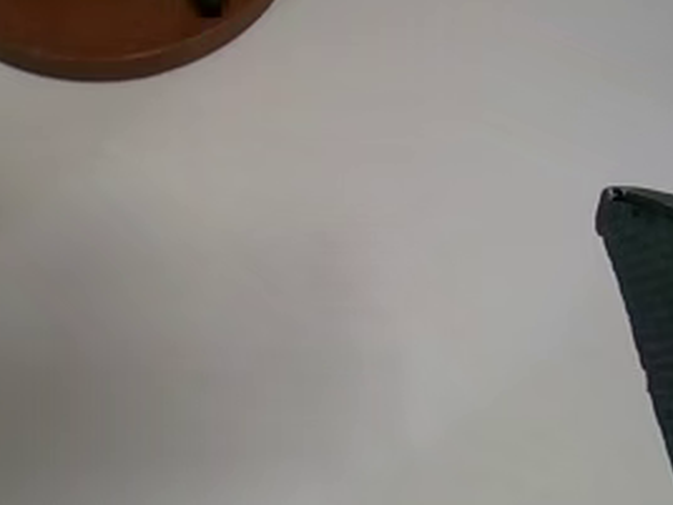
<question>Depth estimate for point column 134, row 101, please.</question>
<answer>About 235 millimetres.</answer>
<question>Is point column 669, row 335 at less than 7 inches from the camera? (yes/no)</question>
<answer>Yes.</answer>
